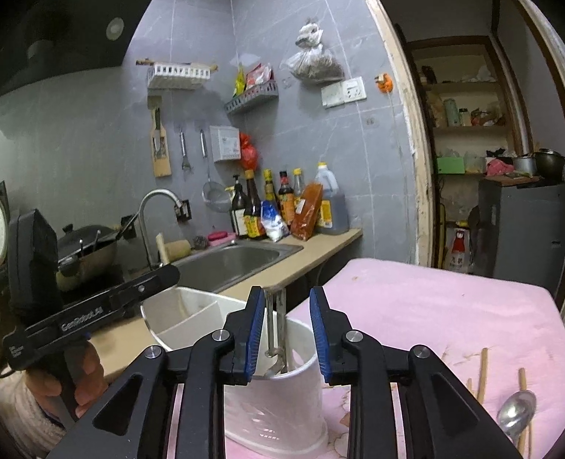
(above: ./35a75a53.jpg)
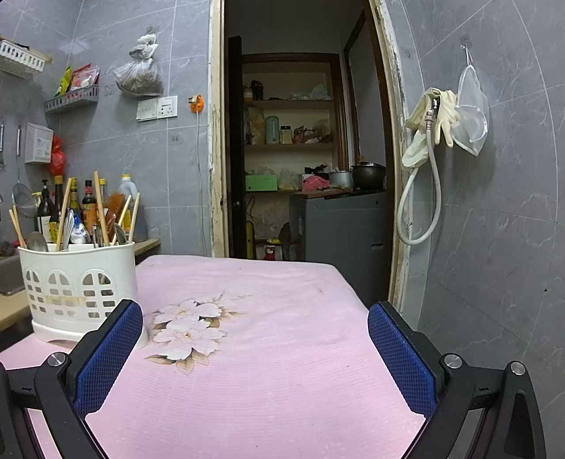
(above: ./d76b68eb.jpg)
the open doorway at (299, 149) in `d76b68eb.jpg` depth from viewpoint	224 centimetres
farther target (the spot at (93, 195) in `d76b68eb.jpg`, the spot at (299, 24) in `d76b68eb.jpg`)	the spot at (299, 24) in `d76b68eb.jpg`
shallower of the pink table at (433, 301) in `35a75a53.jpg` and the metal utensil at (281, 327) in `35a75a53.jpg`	the metal utensil
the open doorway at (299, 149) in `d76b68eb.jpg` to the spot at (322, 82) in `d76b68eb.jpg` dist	67 centimetres
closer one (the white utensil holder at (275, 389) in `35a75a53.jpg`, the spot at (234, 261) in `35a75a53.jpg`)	the white utensil holder at (275, 389) in `35a75a53.jpg`
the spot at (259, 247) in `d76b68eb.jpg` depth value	217 centimetres
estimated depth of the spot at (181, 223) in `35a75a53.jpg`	84 centimetres
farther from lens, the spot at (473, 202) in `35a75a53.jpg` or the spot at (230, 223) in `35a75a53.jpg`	the spot at (473, 202) in `35a75a53.jpg`
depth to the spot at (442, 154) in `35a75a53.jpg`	149 centimetres
